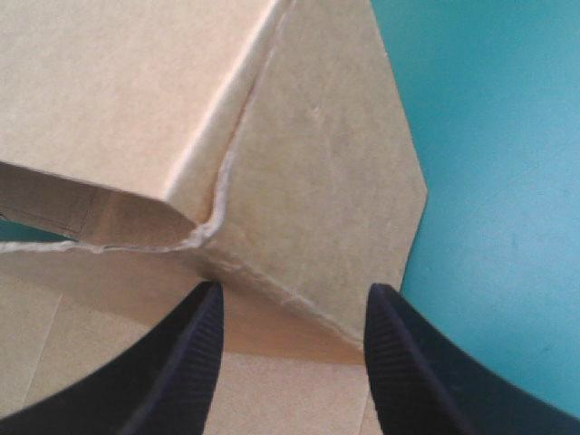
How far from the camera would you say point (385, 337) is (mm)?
100 millimetres
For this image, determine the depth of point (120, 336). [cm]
34.3 centimetres
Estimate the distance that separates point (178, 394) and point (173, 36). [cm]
7.8 centimetres
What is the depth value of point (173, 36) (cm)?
10.7 centimetres
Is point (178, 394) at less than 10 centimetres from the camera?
yes
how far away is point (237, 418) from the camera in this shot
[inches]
11.1 inches
